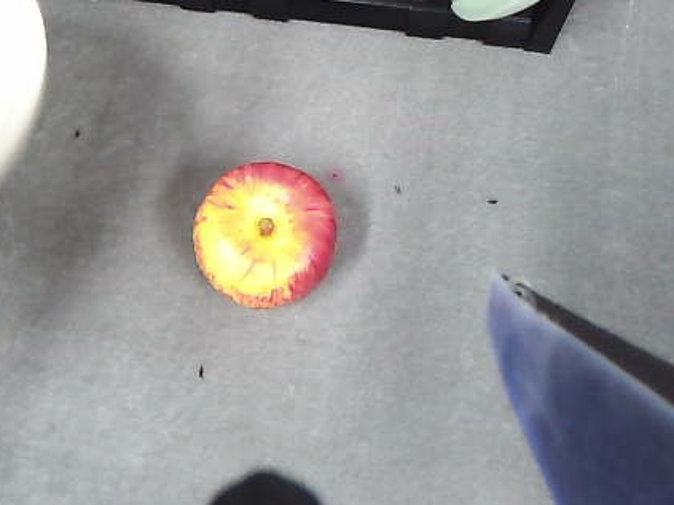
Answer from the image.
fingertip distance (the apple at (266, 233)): 20.7 centimetres.
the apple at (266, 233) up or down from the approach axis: Down.
